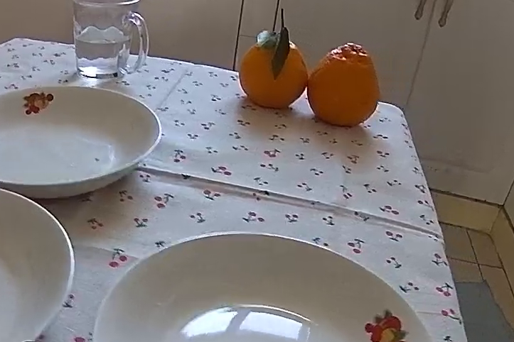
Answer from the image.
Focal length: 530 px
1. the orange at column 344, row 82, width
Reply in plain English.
Roughly 3.2 inches.
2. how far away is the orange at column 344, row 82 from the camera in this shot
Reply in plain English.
Its depth is about 21.7 inches.
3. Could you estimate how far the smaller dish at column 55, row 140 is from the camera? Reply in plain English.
About 18.6 inches.
